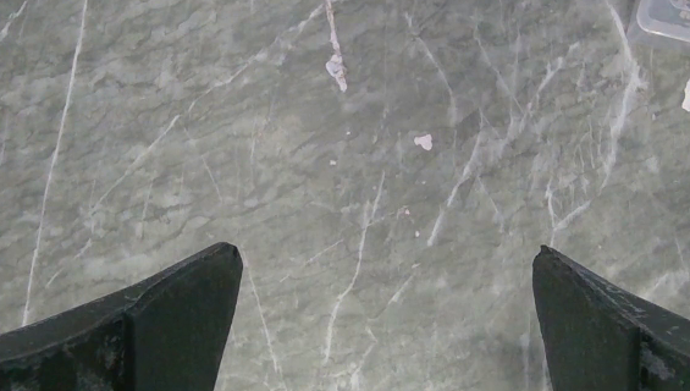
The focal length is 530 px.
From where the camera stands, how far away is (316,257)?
36.2cm

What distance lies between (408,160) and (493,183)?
5.9 cm

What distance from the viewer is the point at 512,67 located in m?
0.345

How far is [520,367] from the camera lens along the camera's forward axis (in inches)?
13.09

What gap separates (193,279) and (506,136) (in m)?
0.270

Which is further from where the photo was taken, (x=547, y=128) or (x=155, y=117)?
(x=155, y=117)

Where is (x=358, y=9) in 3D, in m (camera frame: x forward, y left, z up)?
(0.368, -0.010, 0.130)

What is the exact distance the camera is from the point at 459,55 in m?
0.353

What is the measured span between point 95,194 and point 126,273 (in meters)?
0.060

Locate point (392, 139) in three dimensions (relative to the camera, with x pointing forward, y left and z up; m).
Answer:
(0.357, -0.033, 0.038)

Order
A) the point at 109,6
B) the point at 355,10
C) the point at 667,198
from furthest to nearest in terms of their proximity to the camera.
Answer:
the point at 109,6
the point at 355,10
the point at 667,198

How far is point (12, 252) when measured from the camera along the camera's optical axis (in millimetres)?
402

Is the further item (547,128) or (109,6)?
(109,6)

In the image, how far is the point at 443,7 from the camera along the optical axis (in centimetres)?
35.7

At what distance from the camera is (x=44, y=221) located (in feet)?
1.311

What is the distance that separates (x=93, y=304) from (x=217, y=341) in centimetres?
4.1

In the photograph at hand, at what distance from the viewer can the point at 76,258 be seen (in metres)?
0.393

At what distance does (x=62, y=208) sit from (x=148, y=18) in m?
0.148

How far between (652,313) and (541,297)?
0.147 ft

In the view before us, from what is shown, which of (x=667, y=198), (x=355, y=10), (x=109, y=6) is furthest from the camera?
(x=109, y=6)

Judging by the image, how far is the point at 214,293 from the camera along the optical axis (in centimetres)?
13.4

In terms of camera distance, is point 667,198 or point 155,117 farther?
point 155,117

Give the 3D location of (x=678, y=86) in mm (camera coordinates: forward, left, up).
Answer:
(325, -221, 73)
